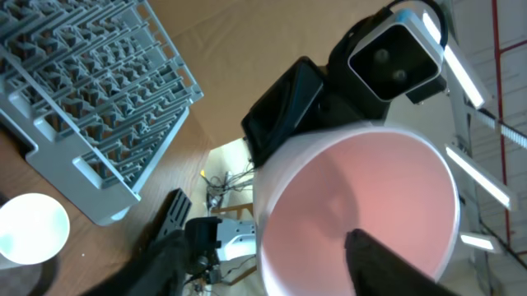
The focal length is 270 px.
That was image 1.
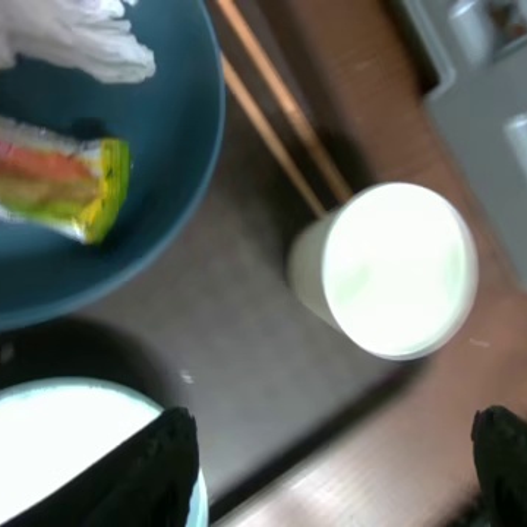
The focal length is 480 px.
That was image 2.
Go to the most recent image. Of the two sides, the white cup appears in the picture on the right.
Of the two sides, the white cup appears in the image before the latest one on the left.
